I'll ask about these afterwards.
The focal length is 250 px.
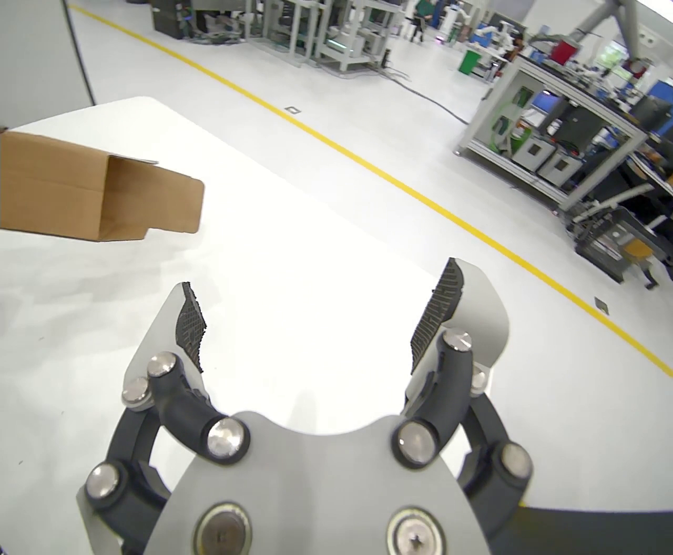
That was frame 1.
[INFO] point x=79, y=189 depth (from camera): 0.22m.
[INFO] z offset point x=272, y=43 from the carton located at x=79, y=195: 3.07m.
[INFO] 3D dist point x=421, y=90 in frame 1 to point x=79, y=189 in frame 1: 4.39m.
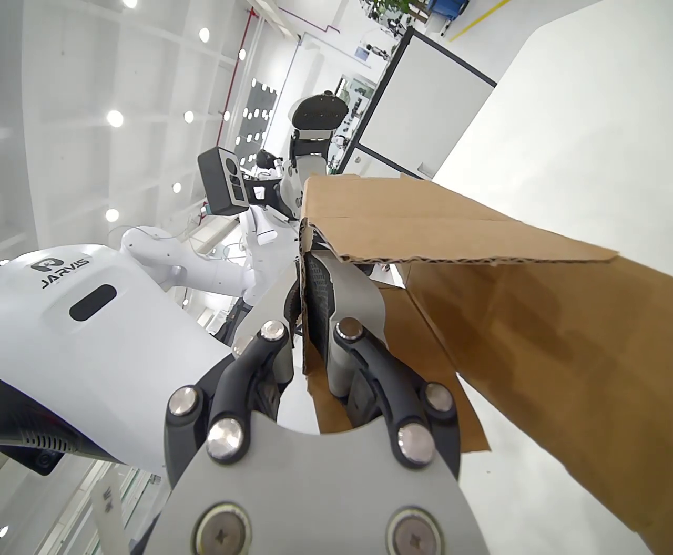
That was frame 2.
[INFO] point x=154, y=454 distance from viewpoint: 0.33m.
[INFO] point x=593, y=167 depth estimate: 0.24m.
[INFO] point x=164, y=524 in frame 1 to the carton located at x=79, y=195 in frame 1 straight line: 0.29m.
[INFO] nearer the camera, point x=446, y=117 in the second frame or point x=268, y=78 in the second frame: Point x=446, y=117 in the second frame.
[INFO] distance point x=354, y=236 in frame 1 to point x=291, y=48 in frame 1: 3.38m.
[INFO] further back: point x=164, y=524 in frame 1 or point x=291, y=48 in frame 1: Point x=291, y=48 in frame 1.
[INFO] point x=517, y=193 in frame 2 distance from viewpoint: 0.34m.
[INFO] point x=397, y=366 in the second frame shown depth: 0.07m.
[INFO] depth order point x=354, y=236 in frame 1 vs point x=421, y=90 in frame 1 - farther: Point x=421, y=90 in frame 1.
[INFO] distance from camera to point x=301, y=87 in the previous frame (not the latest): 2.60m.
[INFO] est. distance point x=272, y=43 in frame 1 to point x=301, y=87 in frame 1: 1.43m.
